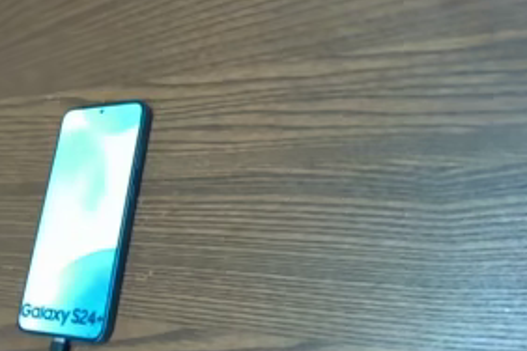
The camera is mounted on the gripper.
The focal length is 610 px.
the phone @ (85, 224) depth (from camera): 40 cm
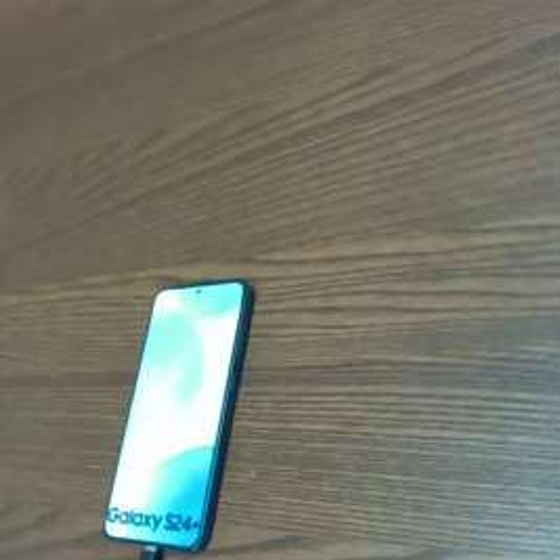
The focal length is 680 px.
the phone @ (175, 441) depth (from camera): 39 cm
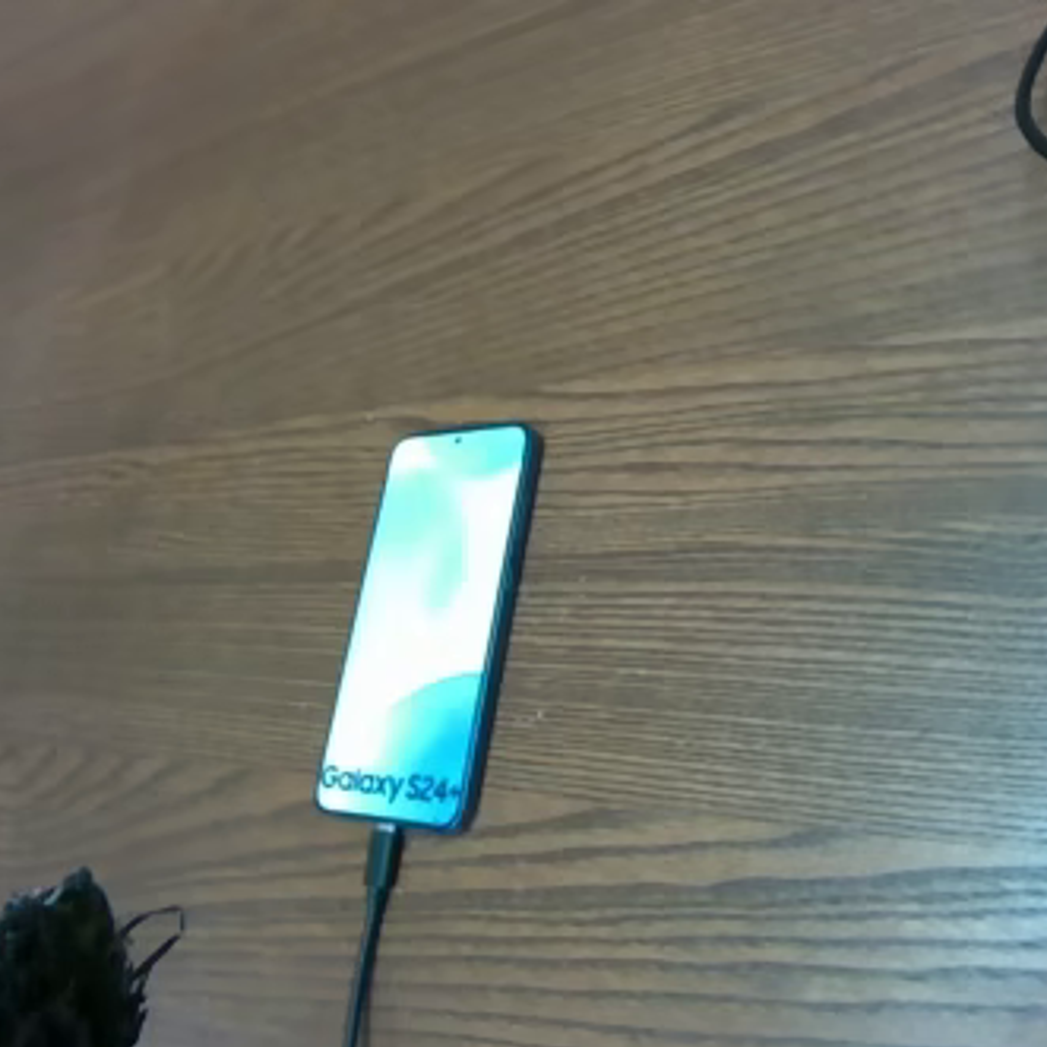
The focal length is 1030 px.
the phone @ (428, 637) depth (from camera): 40 cm
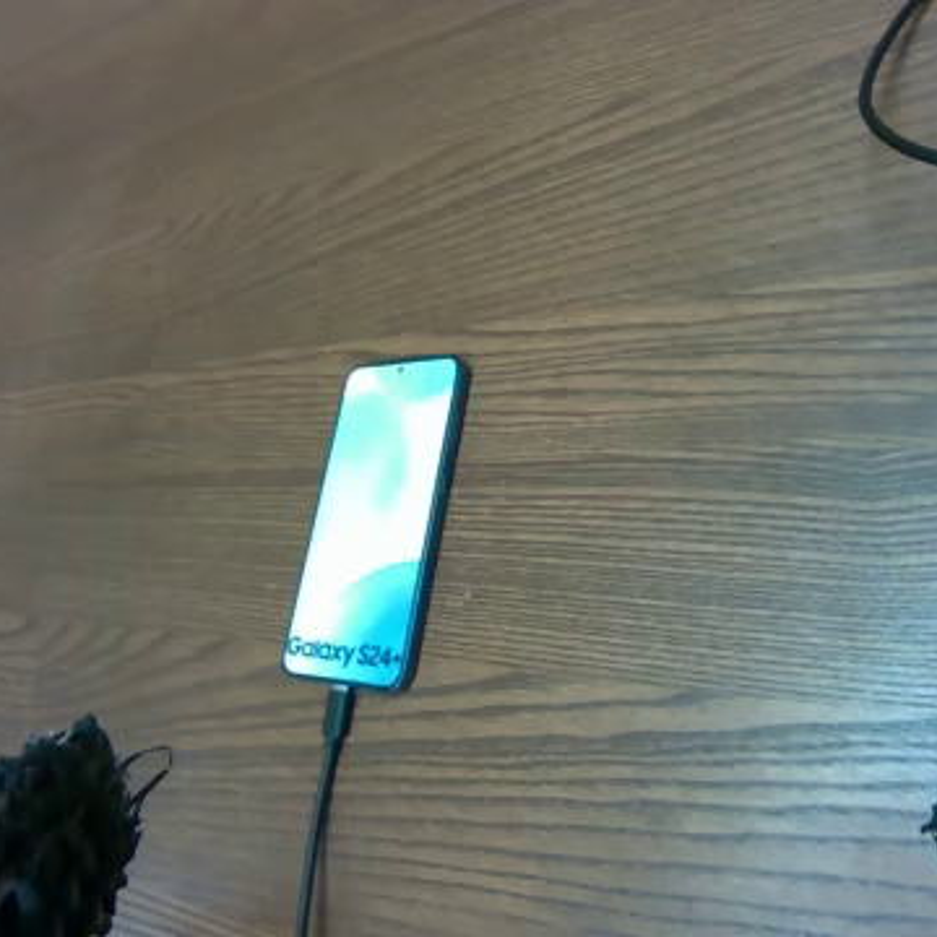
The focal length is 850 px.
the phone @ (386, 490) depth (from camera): 40 cm
